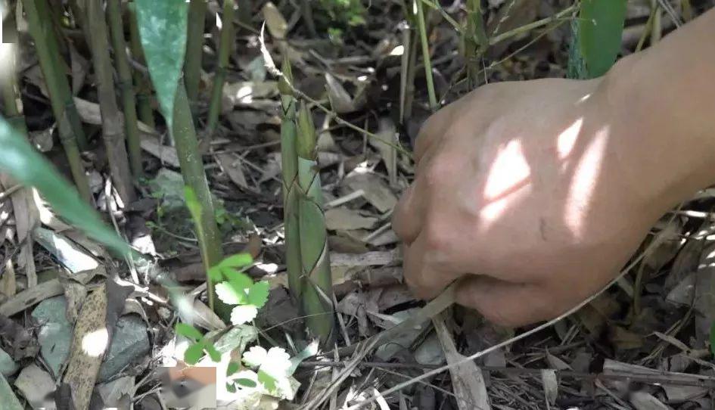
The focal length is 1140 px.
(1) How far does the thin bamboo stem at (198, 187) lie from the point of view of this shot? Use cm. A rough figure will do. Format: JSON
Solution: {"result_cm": 52}
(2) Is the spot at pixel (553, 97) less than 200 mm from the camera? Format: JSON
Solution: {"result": false}
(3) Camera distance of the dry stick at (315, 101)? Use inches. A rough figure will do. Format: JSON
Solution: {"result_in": 21}
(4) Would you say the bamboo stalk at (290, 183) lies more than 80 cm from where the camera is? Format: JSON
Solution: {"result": false}
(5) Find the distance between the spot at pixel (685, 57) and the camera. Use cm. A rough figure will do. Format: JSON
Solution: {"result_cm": 46}
